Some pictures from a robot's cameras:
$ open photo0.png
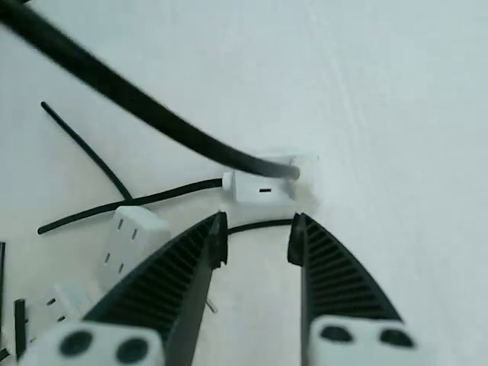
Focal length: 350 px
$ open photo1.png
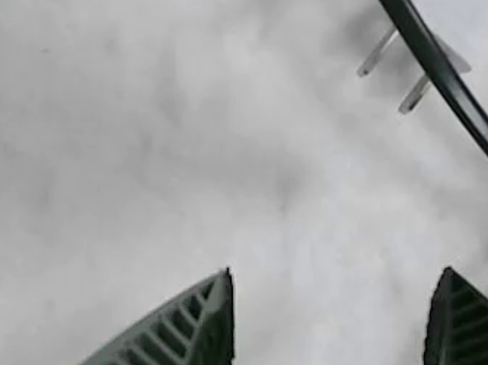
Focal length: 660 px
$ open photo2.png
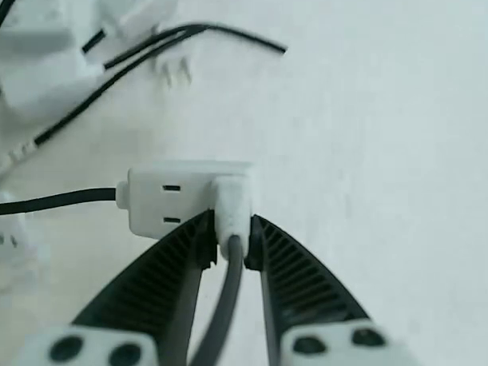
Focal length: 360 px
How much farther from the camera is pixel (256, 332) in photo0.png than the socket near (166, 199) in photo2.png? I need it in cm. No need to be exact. 5
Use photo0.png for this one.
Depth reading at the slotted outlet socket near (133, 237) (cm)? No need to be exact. 19
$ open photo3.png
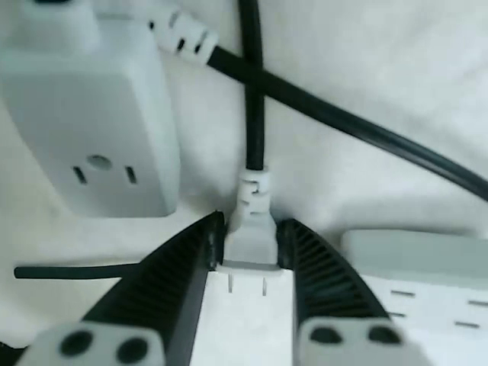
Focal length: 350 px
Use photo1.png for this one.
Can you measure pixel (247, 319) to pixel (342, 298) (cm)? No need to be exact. 2
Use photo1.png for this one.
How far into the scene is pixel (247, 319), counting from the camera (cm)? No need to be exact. 15
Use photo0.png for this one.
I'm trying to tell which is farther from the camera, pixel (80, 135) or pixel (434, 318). pixel (80, 135)
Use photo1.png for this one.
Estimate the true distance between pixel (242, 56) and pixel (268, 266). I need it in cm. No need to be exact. 5
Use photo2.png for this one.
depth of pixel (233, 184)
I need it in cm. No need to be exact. 13
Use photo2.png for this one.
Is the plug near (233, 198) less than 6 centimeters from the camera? no
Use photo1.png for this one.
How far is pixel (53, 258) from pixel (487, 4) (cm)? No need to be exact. 11
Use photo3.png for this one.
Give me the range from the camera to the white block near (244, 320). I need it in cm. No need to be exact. 17
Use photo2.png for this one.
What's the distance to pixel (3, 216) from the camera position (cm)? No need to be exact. 21
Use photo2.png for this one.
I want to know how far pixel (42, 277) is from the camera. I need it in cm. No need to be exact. 22
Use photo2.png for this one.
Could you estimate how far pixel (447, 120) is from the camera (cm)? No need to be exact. 27
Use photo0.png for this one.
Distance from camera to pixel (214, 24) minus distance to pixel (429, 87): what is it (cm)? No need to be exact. 3
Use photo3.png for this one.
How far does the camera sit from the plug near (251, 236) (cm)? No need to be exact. 12
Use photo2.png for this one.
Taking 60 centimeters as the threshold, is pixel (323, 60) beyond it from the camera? no
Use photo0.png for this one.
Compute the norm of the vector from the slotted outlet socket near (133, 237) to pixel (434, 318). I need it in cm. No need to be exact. 17
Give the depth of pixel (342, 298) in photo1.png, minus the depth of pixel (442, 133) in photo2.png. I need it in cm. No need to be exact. -12
